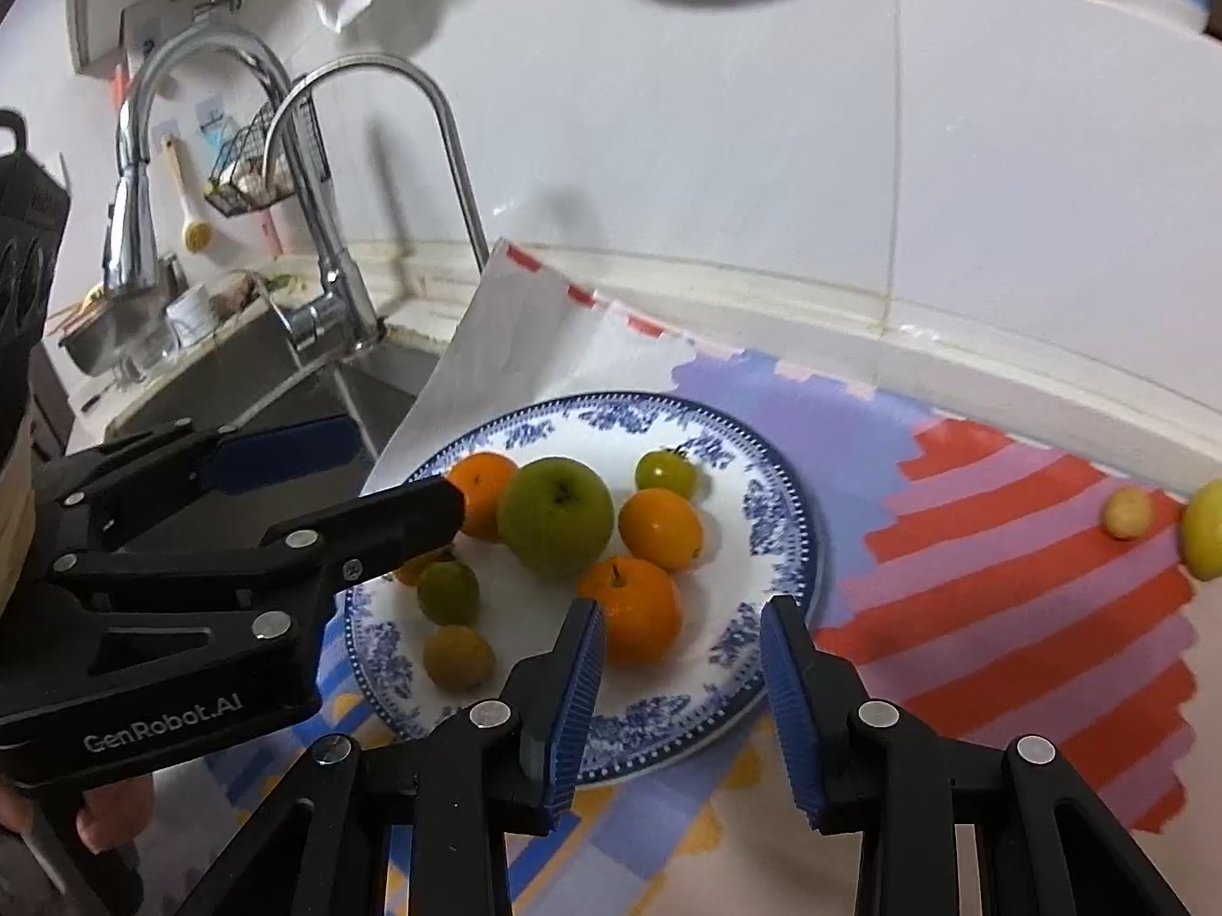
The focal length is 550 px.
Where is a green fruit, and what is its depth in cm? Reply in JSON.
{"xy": [553, 512], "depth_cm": 20.7}
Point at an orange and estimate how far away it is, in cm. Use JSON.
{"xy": [641, 608], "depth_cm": 18.3}
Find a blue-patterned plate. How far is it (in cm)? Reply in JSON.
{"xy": [760, 548], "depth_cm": 22.4}
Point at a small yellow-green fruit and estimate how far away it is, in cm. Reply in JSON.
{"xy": [1127, 512], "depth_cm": 19.9}
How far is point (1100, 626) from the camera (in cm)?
17.9
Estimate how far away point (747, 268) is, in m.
0.318
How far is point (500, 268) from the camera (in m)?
0.301
